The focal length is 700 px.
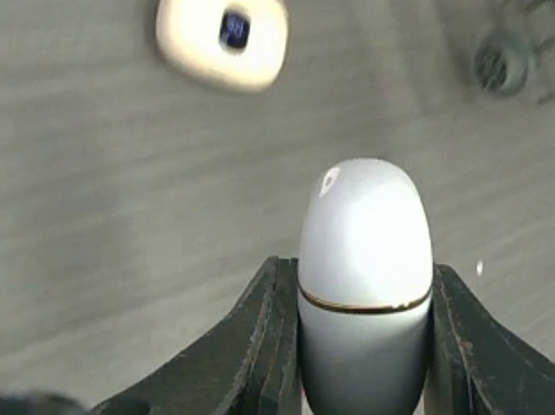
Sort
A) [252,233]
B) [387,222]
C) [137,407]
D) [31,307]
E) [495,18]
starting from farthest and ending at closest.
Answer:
[495,18], [252,233], [31,307], [387,222], [137,407]

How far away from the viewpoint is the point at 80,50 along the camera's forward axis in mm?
270

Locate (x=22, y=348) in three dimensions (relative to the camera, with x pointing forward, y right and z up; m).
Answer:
(0.244, -0.083, -0.046)

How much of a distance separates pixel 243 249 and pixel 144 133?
6.0cm

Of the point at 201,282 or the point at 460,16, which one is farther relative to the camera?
the point at 460,16

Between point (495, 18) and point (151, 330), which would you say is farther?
point (495, 18)

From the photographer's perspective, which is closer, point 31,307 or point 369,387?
point 369,387

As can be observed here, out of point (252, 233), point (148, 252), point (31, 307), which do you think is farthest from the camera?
point (252, 233)

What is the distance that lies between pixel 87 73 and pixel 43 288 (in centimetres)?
8.0

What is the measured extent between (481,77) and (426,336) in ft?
0.910

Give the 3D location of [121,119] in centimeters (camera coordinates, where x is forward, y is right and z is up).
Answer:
(27.4, -5.8, 3.3)

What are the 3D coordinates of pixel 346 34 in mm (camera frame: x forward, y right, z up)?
(333, 34, 84)

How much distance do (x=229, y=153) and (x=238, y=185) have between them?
1.4 cm

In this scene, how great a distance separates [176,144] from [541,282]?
21.6cm

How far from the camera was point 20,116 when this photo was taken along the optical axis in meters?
0.256

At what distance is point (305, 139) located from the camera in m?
0.312

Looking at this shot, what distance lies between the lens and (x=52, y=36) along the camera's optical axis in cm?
26.6

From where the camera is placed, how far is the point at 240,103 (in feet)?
0.982

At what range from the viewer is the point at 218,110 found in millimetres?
294

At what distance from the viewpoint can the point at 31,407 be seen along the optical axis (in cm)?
3.6

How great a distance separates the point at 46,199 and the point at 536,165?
0.264 metres

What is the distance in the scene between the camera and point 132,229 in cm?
26.8

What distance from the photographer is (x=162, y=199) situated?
276 mm
